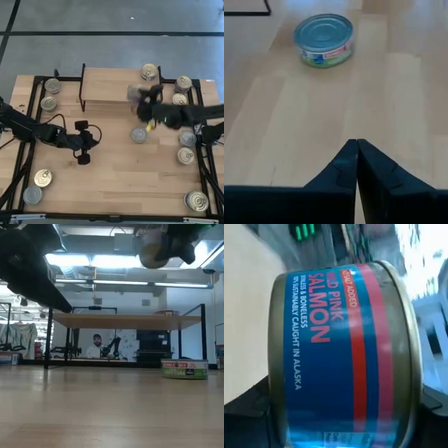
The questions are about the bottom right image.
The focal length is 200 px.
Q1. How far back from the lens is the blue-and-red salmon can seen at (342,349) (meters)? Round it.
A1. 0.06 m

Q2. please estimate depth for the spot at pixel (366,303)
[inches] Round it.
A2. 3 in

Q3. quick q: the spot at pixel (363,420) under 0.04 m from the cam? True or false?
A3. false

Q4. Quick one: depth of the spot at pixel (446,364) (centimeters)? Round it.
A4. 369 cm

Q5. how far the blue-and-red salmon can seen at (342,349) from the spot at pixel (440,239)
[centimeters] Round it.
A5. 428 cm

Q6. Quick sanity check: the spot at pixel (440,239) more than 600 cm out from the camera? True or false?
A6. false

